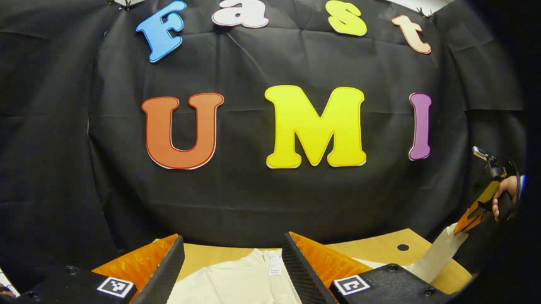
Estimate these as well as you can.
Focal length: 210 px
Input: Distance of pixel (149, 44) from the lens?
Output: 0.635 m
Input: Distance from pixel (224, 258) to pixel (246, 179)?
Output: 0.329 m
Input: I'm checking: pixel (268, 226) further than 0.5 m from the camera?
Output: yes
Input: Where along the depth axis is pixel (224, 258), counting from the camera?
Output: 0.589 m
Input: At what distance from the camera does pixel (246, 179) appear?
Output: 0.657 m
